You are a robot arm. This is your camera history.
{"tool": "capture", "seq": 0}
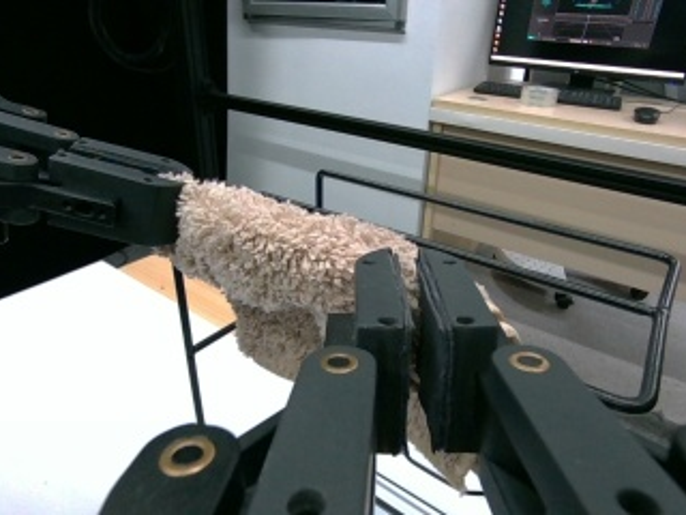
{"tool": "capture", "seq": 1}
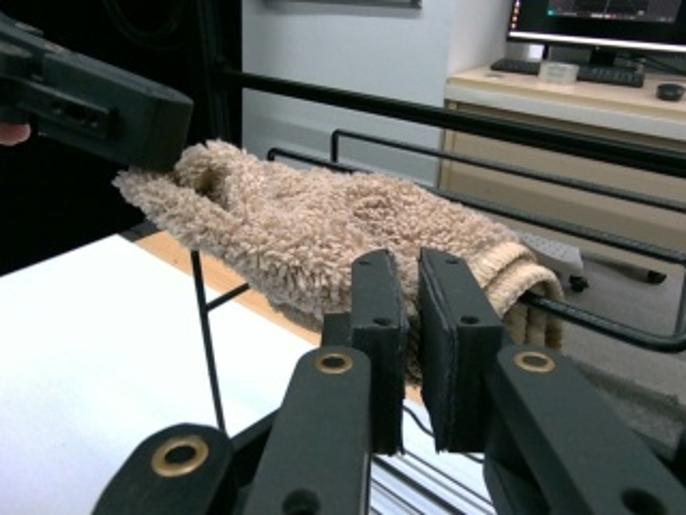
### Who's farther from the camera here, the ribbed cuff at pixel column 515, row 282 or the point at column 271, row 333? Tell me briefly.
It's the point at column 271, row 333.

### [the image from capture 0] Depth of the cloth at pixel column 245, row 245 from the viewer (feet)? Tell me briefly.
It's 0.5 ft away.

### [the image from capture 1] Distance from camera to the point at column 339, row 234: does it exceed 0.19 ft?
yes

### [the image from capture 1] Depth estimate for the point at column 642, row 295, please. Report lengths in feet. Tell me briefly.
It's about 5.5 ft away.

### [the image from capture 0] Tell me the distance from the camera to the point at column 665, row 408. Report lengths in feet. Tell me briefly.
It's roughly 4.2 ft from the lens.

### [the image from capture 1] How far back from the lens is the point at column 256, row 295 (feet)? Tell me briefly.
Estimated at 1.9 ft.

